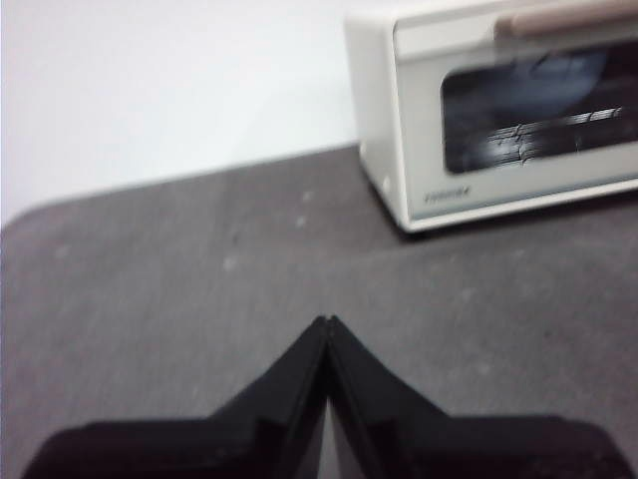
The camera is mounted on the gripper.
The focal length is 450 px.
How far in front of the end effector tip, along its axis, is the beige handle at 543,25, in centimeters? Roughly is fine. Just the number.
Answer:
24
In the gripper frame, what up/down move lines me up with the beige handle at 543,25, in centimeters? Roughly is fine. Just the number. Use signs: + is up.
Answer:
10
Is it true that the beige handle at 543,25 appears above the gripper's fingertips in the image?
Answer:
yes
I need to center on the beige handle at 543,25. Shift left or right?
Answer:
right
